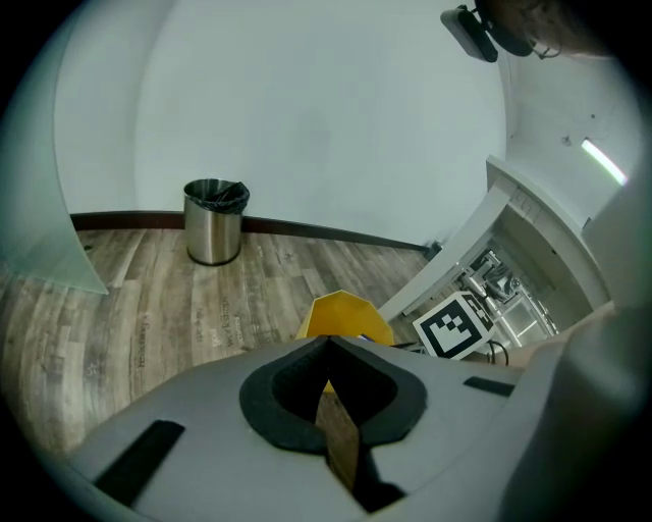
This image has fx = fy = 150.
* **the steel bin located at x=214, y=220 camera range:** 45.5 centimeters
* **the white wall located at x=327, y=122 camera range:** 60.4 centimeters
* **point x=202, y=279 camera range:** 50.2 centimeters
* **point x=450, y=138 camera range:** 90.8 centimeters
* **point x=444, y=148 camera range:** 97.5 centimeters
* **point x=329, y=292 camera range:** 78.2 centimeters
